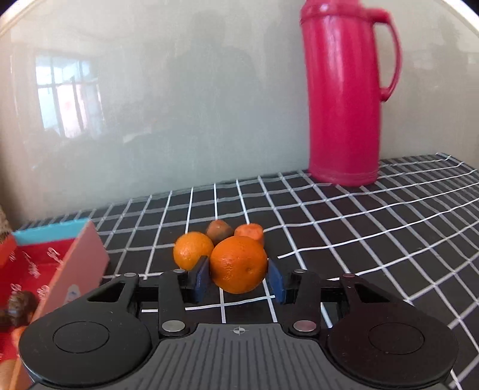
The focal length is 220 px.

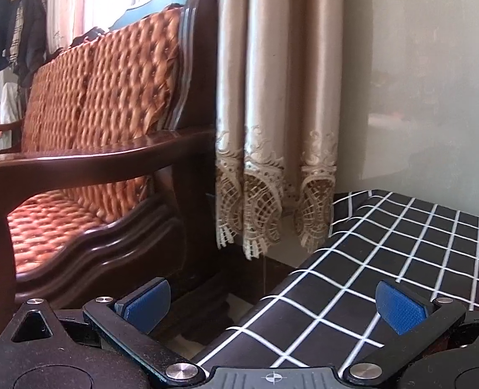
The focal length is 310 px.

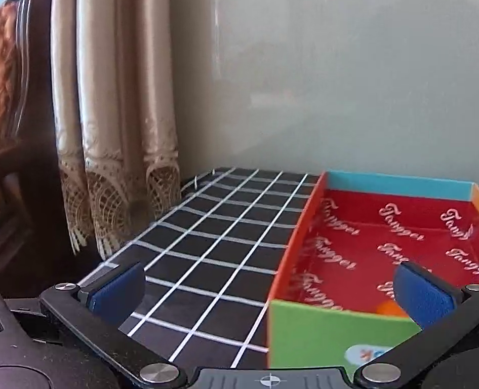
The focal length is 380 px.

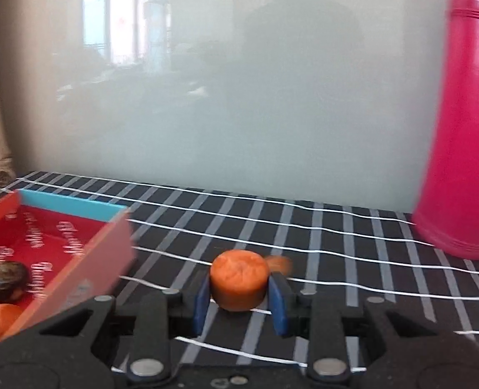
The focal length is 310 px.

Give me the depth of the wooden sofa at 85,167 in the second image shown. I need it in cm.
40.7cm
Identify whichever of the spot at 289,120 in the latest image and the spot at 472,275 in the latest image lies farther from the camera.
the spot at 289,120 in the latest image
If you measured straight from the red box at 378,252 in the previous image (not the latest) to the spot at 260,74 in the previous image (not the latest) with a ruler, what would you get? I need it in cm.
37.7cm
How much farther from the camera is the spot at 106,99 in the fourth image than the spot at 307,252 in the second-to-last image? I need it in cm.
16.4cm
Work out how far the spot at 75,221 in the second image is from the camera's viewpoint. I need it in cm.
73.6cm
